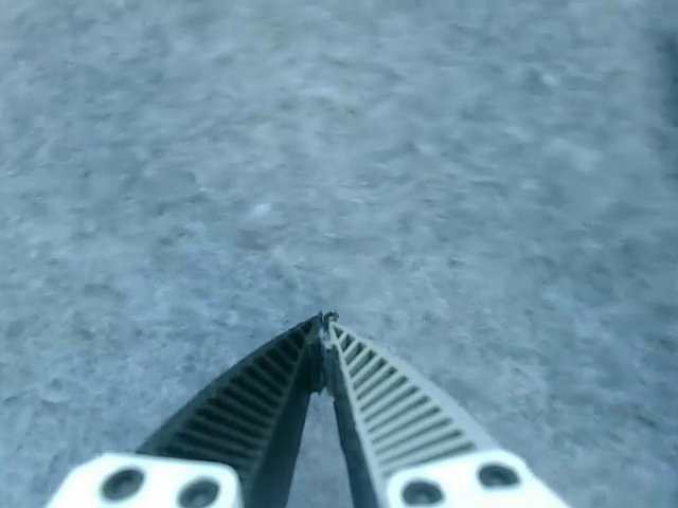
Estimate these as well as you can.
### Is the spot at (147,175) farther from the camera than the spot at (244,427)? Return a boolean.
true

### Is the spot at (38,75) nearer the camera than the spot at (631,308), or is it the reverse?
spot at (631,308)

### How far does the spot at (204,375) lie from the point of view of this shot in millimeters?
142

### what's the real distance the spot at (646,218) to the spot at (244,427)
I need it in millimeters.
122

